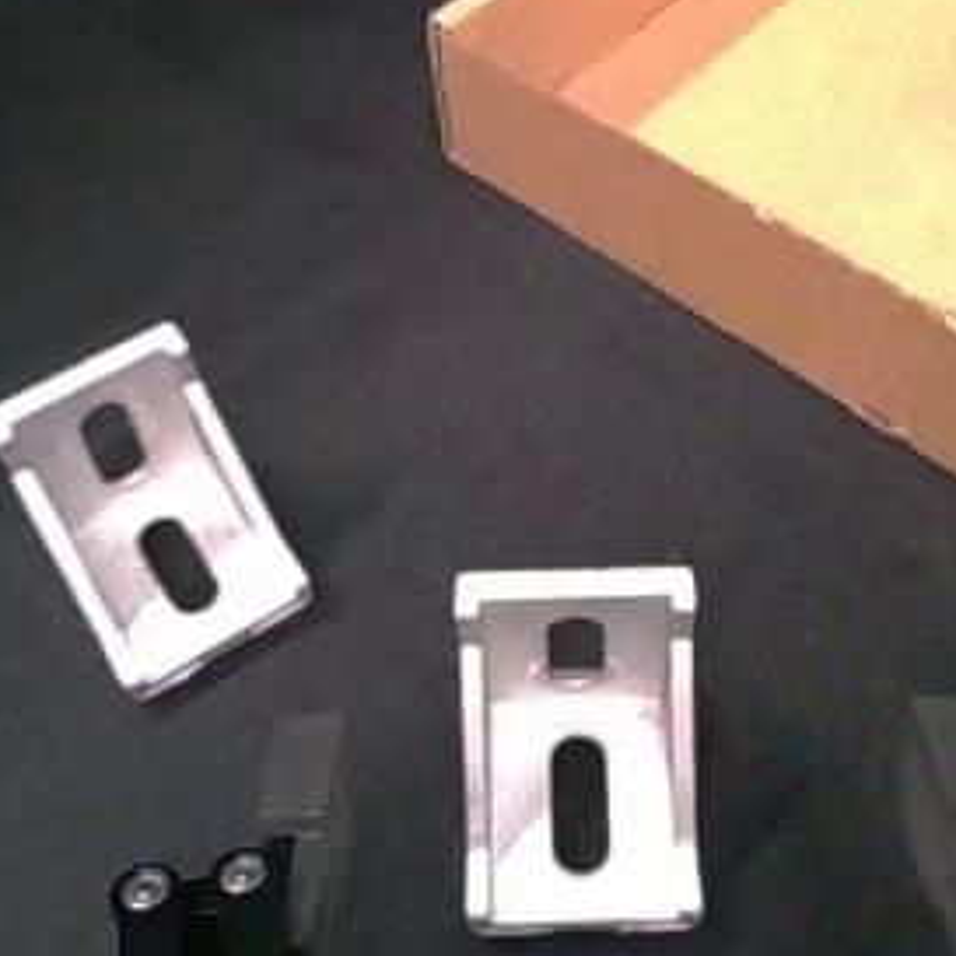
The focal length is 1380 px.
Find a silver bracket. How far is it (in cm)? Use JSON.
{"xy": [576, 653], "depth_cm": 22.4}
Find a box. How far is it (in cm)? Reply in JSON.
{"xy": [810, 68], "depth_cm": 33.6}
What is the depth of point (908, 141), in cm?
31.8
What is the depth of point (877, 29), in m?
0.346
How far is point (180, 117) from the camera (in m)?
0.332
